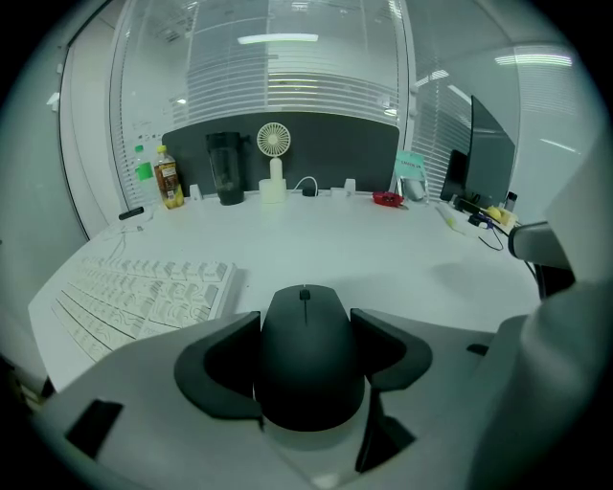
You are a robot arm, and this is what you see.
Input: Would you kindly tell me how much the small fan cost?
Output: I'm sorry, but I can't tell the fan's price from a photo.
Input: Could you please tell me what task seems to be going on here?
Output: The gripper seems to be picking up or moving a computer mouse over a white desk.
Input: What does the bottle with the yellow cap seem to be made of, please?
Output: It seems to be made of clear plastic.
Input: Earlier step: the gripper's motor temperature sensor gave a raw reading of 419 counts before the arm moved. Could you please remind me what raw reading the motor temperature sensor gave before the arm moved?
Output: The sensor gave a raw reading of 419 counts.
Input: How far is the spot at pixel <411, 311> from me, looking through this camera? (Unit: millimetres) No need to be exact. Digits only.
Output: 121
